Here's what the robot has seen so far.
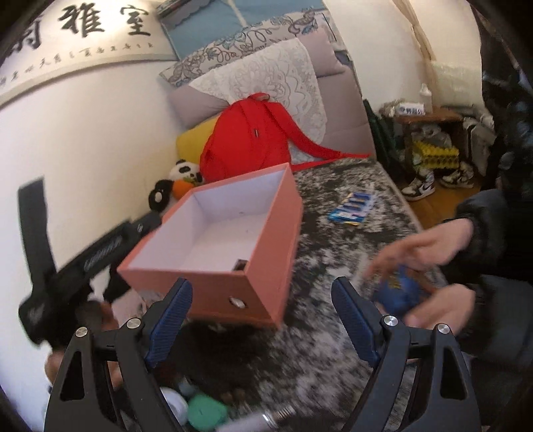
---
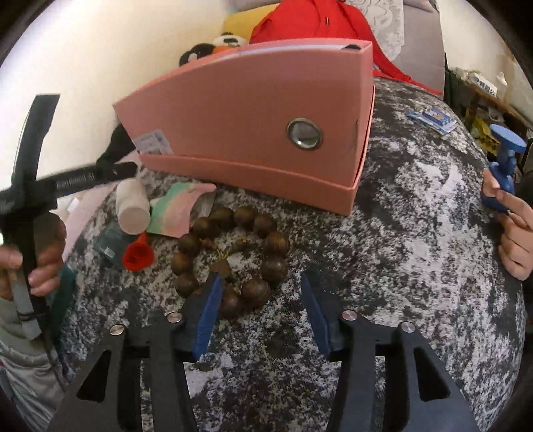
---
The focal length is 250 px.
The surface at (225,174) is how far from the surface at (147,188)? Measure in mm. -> 137 mm
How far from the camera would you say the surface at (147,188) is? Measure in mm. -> 273 mm
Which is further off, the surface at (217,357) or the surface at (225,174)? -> The surface at (225,174)
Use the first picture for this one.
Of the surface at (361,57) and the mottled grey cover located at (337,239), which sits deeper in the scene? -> The surface at (361,57)
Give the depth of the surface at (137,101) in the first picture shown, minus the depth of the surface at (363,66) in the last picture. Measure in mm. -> 621 mm
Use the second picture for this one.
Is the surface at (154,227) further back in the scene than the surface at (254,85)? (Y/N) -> Y
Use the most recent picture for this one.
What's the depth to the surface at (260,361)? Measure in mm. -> 122 mm
